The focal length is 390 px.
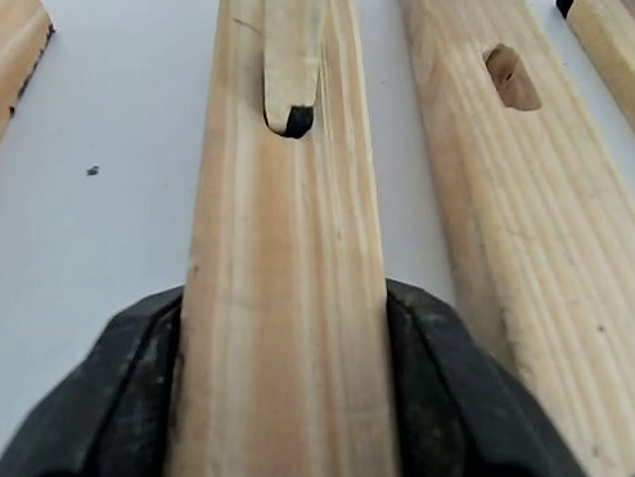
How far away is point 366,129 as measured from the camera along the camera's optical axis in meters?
0.103

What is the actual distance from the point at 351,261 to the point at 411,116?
0.085m

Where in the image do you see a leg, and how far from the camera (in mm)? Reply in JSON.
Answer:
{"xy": [283, 242], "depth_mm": 83}

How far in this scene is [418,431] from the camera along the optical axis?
0.067 m

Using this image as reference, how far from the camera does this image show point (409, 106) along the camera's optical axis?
0.493 feet

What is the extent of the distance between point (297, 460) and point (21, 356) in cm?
7.6

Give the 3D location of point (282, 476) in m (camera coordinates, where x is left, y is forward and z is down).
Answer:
(0.006, 0.065, 0.040)

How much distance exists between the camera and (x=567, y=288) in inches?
3.68

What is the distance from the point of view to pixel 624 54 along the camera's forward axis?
0.515 feet

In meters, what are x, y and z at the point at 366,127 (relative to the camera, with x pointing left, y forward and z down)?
(-0.013, 0.104, -0.029)

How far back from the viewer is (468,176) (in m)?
0.112

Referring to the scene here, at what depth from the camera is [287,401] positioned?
7.0 centimetres

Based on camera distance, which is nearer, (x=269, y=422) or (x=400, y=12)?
(x=269, y=422)

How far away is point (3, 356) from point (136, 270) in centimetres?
3.7

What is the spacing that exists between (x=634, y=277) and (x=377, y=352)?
6.8 centimetres

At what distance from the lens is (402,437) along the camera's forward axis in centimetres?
7.2

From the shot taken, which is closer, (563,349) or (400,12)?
(563,349)

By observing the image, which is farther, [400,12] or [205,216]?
[400,12]
